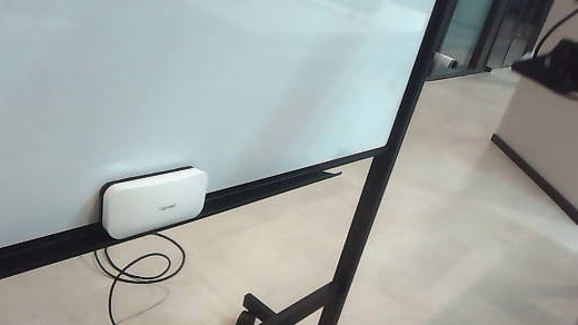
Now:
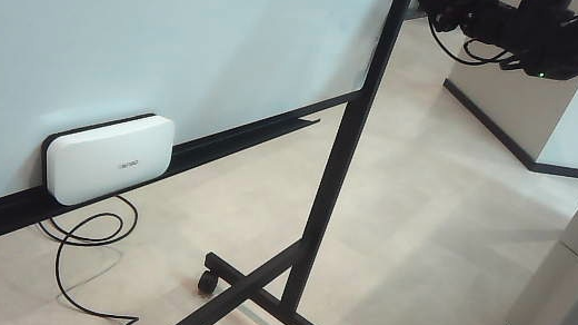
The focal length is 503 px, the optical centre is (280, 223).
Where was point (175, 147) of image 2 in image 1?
[209, 194]
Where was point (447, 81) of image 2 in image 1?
[494, 136]
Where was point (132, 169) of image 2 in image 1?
[170, 211]
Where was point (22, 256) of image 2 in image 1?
[80, 290]
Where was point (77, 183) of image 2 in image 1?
[125, 221]
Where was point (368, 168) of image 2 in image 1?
[409, 219]
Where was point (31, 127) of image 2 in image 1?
[93, 176]
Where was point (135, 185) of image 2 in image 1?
[171, 224]
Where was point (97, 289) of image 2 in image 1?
[144, 324]
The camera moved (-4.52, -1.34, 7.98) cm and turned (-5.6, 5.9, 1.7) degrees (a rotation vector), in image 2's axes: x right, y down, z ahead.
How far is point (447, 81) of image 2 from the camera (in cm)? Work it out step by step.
In image 1: (494, 136)
Lens distortion: small
Without the rotation = (494, 136) rotated by (5.6, -5.9, -1.7) degrees = (436, 83)
Shift in x = 436 - 447 = -11 px
Pixels from centre = 436 - 280 = 156 px
Depth = (focal length * move right - pixels from centre * move ahead) / shift = (503 * (-4.52) - 156 * 7.98) / (-11) = (-2273.56 - 1244.88) / (-11) = -3518.44 / (-11) = 319.9 cm
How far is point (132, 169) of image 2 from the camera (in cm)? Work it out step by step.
In image 1: (170, 211)
Lens distortion: small
Without the rotation = (170, 211) rotated by (5.6, -5.9, -1.7) degrees = (112, 165)
Shift in x = 112 - 132 = -20 px
Pixels from centre = 112 - 280 = -168 px
Depth = (focal length * move right - pixels from centre * move ahead) / shift = (503 * (-4.52) - (-168) * 7.98) / (-20) = (-2273.56 - (-1340.64)) / (-20) = -932.92 / (-20) = 46.6 cm
